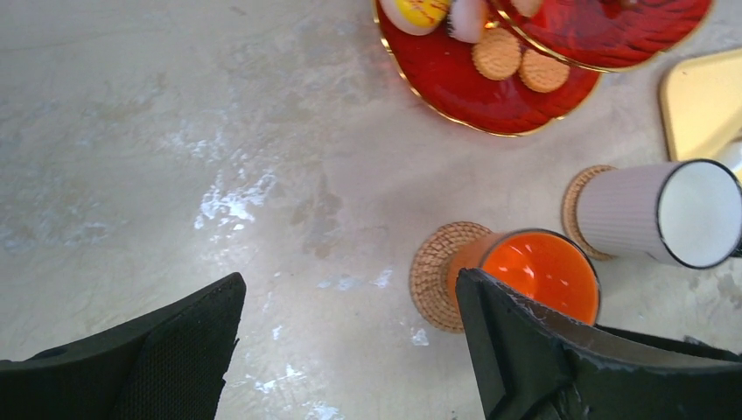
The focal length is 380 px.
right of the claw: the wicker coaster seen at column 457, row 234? Yes
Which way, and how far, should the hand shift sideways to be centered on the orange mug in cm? 13.8 cm to the right
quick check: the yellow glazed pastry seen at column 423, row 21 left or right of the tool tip Right
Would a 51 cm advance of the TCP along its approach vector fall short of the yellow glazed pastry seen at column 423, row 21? No
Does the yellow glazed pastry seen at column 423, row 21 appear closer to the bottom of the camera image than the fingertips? No
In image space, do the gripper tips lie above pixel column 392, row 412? Yes
